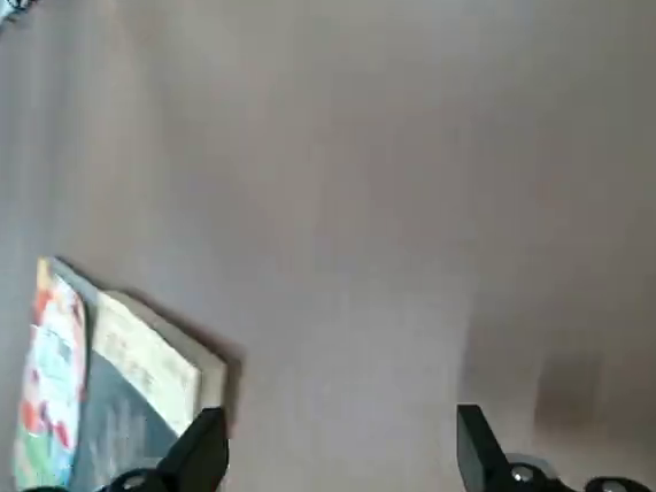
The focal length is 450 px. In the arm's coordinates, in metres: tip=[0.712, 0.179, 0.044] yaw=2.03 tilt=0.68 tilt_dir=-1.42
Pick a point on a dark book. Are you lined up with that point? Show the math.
Dark book: at (115, 382)
Spot straight below the gripper: (412, 390)
Gap right in the picture ≈ -0.257 m
Gap up in the picture ≈ -0.025 m
Picture right, in the arm's axes = (cos(yaw), sin(yaw)) = (cos(2.03), sin(2.03)) = (-0.443, 0.896)
Picture up, in the arm's axes = (-sin(yaw), cos(yaw)) = (-0.896, -0.443)
Move = gap right * picture right + gap up * picture up = -0.257 * (-0.443, 0.896) + (-0.025) * (-0.896, -0.443) = (0.136, -0.219) m
New position = tip + move = (0.712, 0.179) + (0.136, -0.219) = (0.848, -0.040) m
Length of the move = sqrt(0.136^2 + (-0.219)^2) = 0.258 m
Lined up (within 0.02 m)? 0.258 >= 0.02, so no
